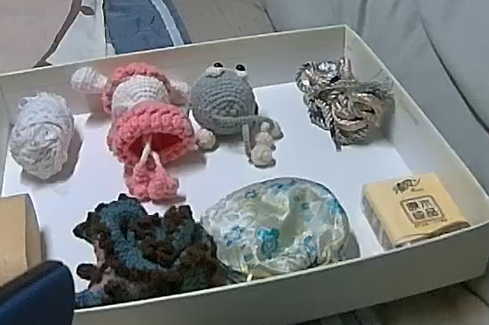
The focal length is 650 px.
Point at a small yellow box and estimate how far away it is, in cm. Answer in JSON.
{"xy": [414, 211], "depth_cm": 40.2}
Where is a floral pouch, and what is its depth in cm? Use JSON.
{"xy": [281, 224], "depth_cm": 39.2}
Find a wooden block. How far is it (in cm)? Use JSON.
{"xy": [14, 233], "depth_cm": 36.0}
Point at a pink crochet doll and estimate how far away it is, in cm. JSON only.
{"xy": [150, 124], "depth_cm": 45.5}
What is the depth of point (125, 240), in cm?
34.2
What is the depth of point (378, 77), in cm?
51.2
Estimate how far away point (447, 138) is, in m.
0.453
